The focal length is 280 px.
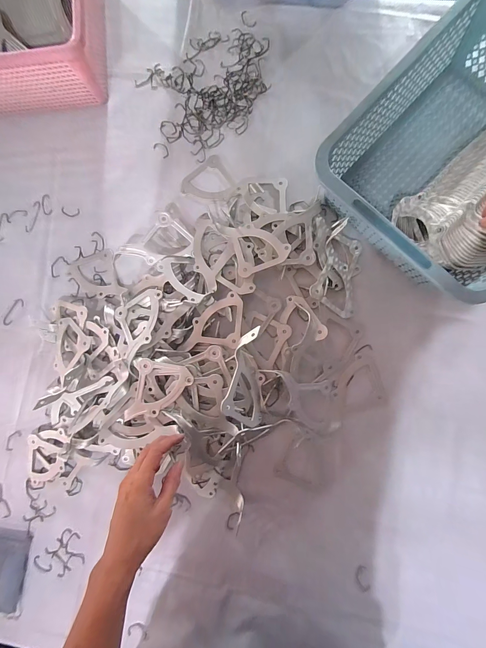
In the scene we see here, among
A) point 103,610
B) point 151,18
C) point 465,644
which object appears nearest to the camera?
point 103,610

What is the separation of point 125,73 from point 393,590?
3.274 ft

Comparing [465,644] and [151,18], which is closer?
[465,644]

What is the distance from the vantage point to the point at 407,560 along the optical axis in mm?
451

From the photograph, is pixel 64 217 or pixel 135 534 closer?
pixel 135 534

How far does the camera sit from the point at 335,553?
0.461 metres

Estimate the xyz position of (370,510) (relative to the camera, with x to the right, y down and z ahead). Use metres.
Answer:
(0.207, 0.302, 0.459)

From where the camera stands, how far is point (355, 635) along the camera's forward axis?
1.455ft

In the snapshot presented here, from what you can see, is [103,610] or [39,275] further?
[39,275]

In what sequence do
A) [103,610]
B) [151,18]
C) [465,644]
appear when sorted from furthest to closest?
[151,18]
[465,644]
[103,610]

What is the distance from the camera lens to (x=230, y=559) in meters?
0.466

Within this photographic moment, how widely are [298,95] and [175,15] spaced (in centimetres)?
27.9

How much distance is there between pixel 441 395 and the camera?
18.09 inches

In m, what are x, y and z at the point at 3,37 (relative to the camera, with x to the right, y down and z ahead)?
(-0.423, -0.505, 0.498)

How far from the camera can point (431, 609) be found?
444 millimetres

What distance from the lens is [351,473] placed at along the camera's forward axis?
18.22 inches

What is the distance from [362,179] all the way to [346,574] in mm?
653

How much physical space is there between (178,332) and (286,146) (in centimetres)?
37.7

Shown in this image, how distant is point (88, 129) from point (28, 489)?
661 mm

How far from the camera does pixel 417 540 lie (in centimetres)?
45.3

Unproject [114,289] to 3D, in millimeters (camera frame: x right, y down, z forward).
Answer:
(-229, -61, 502)

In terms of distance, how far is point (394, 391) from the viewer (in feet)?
1.532

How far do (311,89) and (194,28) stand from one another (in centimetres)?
24.9
